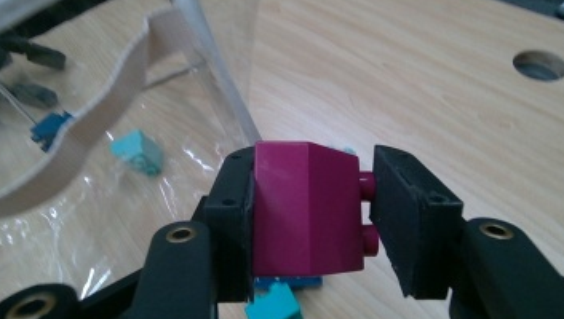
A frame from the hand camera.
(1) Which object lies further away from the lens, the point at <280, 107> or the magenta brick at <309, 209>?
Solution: The point at <280, 107>
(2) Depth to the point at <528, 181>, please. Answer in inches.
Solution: About 11.0 inches
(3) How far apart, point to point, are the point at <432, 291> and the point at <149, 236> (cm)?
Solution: About 26.5 centimetres
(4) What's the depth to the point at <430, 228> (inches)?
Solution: About 2.8 inches
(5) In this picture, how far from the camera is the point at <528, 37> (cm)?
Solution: About 37.6 centimetres
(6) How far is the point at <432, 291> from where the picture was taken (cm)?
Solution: About 7.5 centimetres
